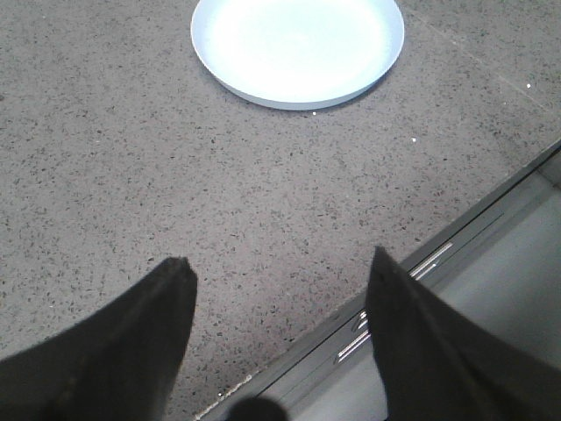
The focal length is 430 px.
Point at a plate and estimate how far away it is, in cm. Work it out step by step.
Pixel: (285, 54)
Endpoints: (197, 54), (398, 54)
Apparent span = 398 - 197 = 201 px
Physical span ≈ 16.7 cm
Distance from the camera = focal length · physical span / apparent span = 430 · 16.7 / 201 = 35.7 cm
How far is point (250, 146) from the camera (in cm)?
33.1
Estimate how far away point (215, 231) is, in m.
0.294
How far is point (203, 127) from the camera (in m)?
0.340
